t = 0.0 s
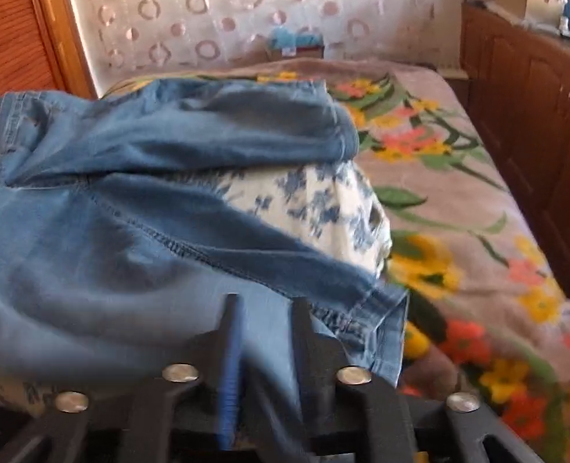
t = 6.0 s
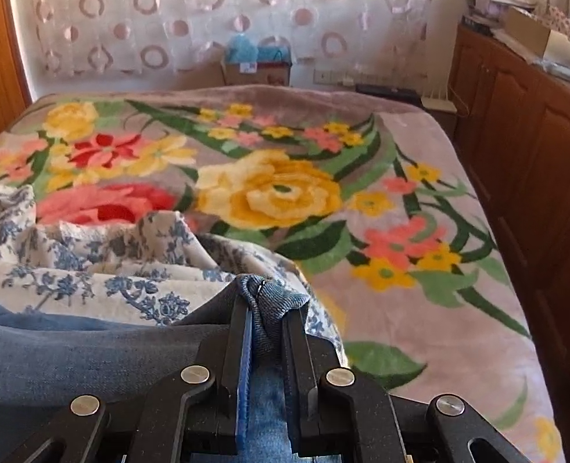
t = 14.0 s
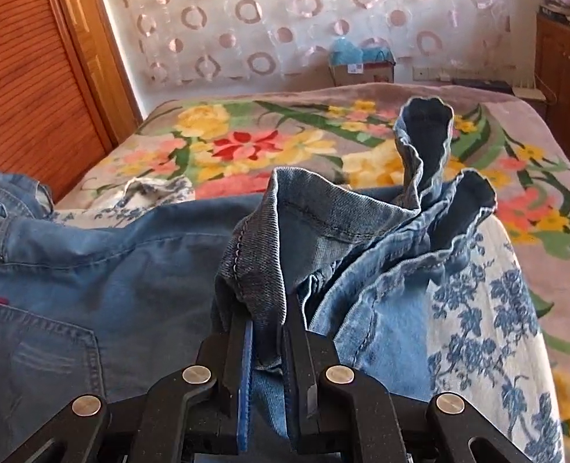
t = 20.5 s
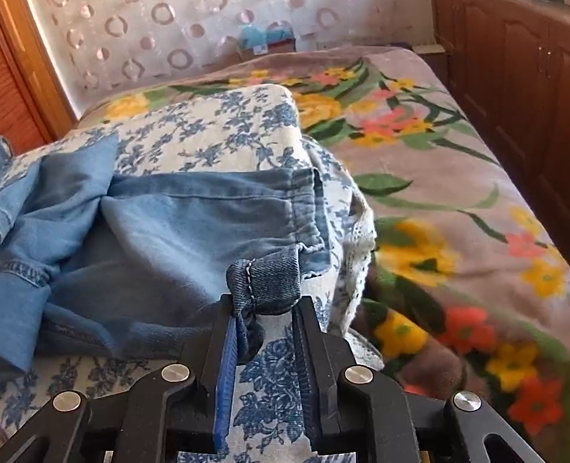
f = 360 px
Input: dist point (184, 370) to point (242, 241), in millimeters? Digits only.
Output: 166
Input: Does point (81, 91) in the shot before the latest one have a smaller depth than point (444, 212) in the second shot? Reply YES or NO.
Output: NO.
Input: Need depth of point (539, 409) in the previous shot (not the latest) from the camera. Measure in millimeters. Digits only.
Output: 160
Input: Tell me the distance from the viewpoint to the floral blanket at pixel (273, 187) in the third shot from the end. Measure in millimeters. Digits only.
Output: 752
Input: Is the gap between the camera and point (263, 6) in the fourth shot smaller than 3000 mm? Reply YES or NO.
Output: YES.
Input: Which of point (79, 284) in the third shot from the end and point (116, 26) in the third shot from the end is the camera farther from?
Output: point (116, 26) in the third shot from the end
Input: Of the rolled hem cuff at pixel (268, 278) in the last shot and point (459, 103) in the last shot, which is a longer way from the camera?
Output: point (459, 103) in the last shot
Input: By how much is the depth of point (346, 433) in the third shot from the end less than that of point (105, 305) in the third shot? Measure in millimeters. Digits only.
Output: 177
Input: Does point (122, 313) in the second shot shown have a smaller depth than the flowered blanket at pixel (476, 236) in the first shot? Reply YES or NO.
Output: YES.
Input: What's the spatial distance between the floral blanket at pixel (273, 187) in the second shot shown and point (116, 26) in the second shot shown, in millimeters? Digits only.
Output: 1482
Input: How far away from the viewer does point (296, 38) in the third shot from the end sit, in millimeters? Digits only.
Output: 1576
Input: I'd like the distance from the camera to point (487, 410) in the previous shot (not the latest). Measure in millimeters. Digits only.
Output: 172
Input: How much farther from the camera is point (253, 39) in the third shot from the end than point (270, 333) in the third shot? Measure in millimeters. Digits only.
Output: 1487
